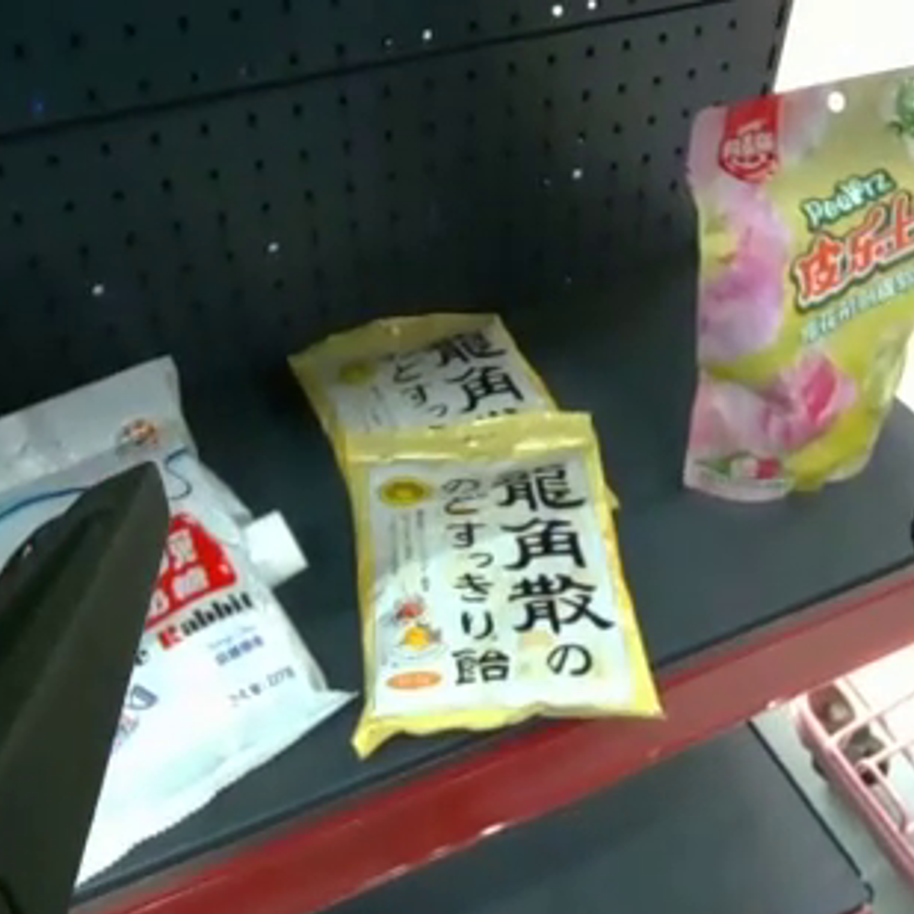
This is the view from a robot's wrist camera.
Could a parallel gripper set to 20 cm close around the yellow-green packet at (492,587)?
Yes
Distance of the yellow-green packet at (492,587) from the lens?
Around 449 mm
